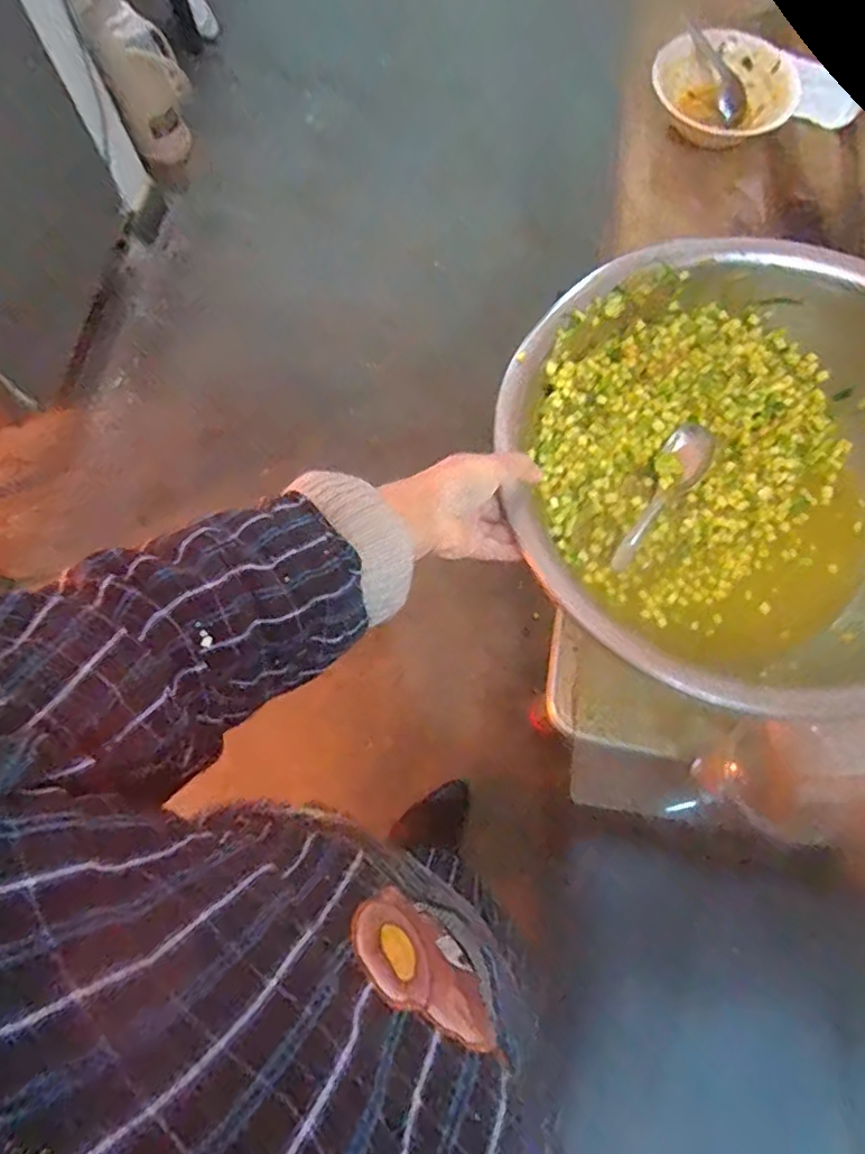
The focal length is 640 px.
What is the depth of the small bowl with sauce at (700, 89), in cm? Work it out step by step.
Edge pixels: (651, 86), (801, 86)
Real size across the view: about 18.7 cm
Size in pixels = 801 - 651 = 150 px
Distance from the camera = focal length * real size / size in pixels = 640 * 18.7 / 150 = 79.8 cm
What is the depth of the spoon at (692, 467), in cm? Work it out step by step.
Edge pixels: (695, 424), (622, 570)
Real size across the view: about 15.2 cm
Size in pixels = sqrt((695 - 622)^2 + (570 - 424)^2) = 163 px
Distance from the camera = focal length * real size / size in pixels = 640 * 15.2 / 163 = 59.7 cm
